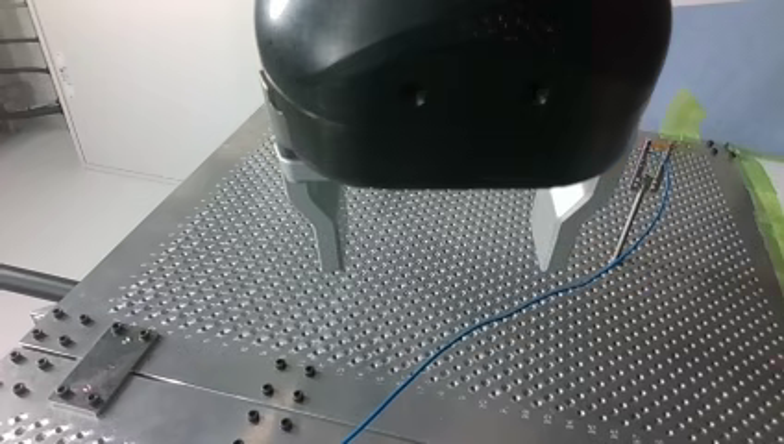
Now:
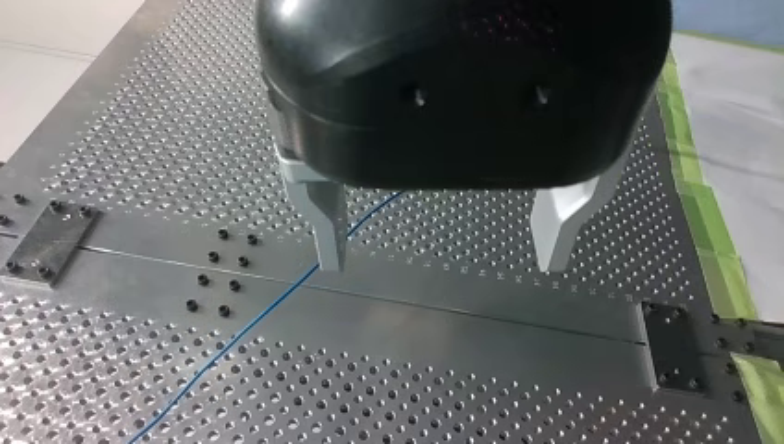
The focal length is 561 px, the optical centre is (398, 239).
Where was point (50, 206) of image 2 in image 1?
[112, 328]
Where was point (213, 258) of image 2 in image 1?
[267, 391]
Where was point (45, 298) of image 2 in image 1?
[89, 429]
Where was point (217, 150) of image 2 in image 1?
[285, 274]
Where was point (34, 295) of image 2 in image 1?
[79, 424]
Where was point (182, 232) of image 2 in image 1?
[239, 360]
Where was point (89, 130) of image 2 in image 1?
[163, 252]
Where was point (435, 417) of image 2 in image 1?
out of view
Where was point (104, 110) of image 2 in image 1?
[180, 232]
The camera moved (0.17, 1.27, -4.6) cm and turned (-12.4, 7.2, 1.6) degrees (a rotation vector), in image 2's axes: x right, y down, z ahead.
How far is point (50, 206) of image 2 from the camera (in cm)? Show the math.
Match in image 1: (112, 328)
Lens distortion: small
Without the rotation = (112, 328) rotated by (12.4, -7.2, -1.6) degrees = (22, 217)
Disparity in x = 22 - 50 = -28 px
Pixels from centre = 22 - 398 = -376 px
Depth = (focal length * move right - pixels from centre * move ahead) / disparity = (561 * 0.17 - (-376) * (-4.6)) / (-28) = (95.37 - 1729.6) / (-28) = -1634.23 / (-28) = 58.4 cm
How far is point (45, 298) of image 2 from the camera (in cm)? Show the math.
Match in image 1: (89, 429)
Lens distortion: small
Without the rotation = (89, 429) rotated by (12.4, -7.2, -1.6) degrees = (13, 320)
Disparity in x = 13 - 45 = -32 px
Pixels from centre = 13 - 398 = -385 px
Depth = (focal length * move right - pixels from centre * move ahead) / disparity = (561 * 0.17 - (-385) * (-4.6)) / (-32) = (95.37 - 1771) / (-32) = -1675.63 / (-32) = 52.4 cm
